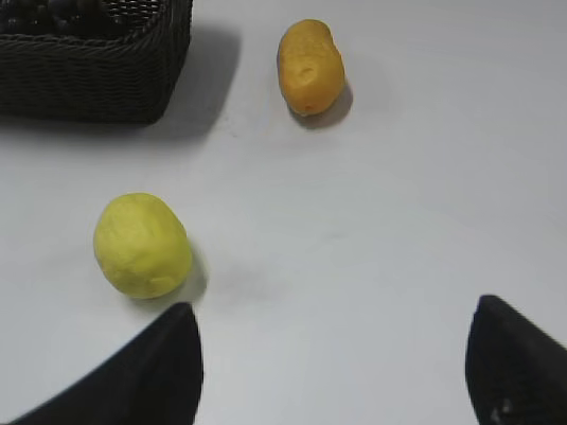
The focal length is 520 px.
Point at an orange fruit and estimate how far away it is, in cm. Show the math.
Position in the image: (311, 66)
Edges: (278, 74), (342, 61)
Size in the image = sqrt((342 - 278)^2 + (74 - 61)^2) = 65 px
Real size: about 6.2 cm
Distance from the camera = focal length * real size / size in the image = 520 * 6.2 / 65 = 49.6 cm
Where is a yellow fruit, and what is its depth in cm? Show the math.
Position in the image: (143, 245)
Edges: (117, 197), (166, 295)
Size in the image = sqrt((166 - 117)^2 + (295 - 197)^2) = 110 px
Real size: about 7.9 cm
Distance from the camera = focal length * real size / size in the image = 520 * 7.9 / 110 = 37.3 cm
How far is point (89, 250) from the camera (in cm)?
42.7
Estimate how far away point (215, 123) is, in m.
0.517
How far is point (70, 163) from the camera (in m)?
0.487
